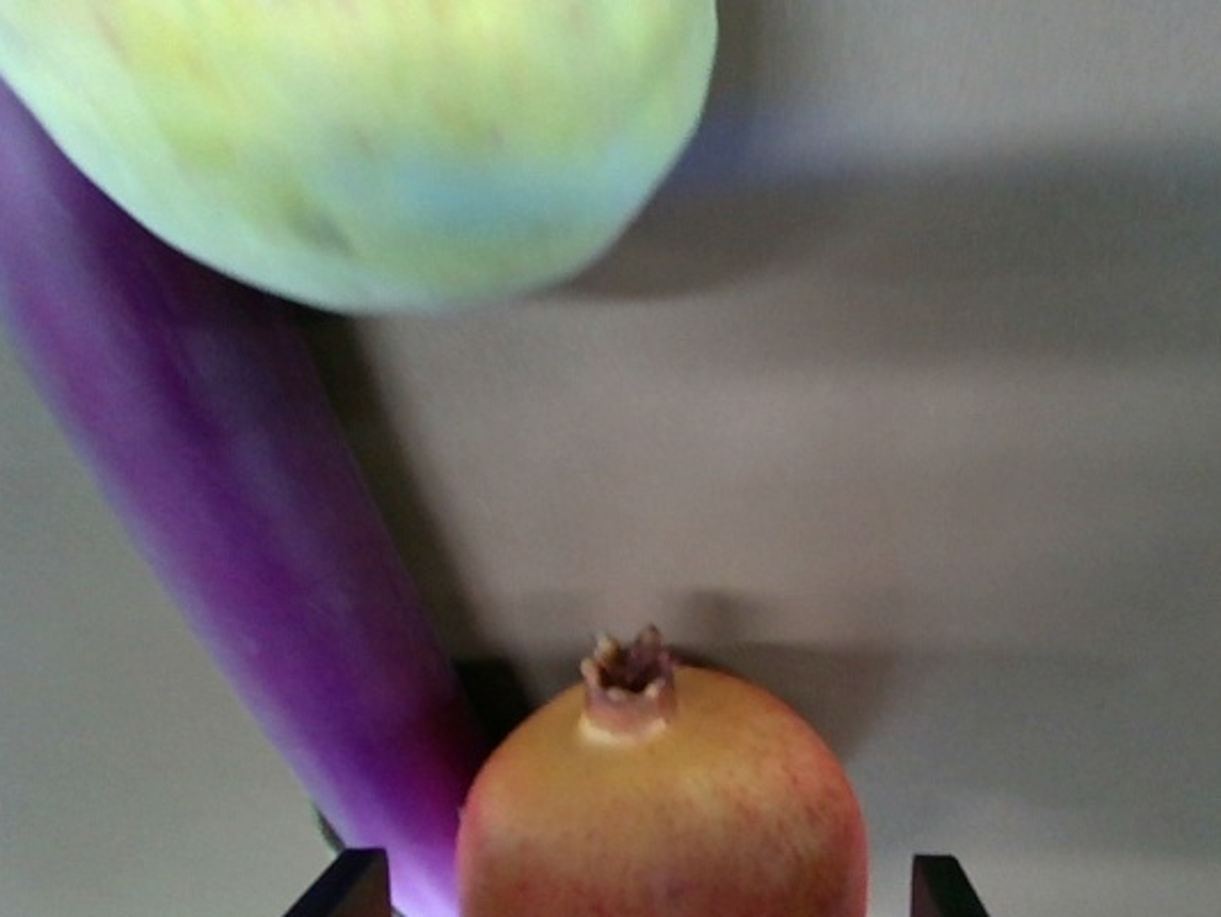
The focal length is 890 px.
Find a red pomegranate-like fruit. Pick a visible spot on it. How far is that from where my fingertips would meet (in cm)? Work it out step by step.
Where the fingertips would meet: at (658, 874), depth ≈ 16.4 cm
Red pomegranate-like fruit: at (661, 847), depth ≈ 13.3 cm
Forward = object depth - fingertip depth = 13.3 - 16.4 = -3.1 cm
Right of the fingertips ≈ 0.2 cm
Down from the fingertips ≈ -1.5 cm
Total distance = √(forward² + right² + down²) = √((-3.1)² + 0.2² + (-1.5)²) = 3.4 cm
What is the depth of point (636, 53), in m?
0.089
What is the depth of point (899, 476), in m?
0.161
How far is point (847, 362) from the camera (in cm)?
15.3
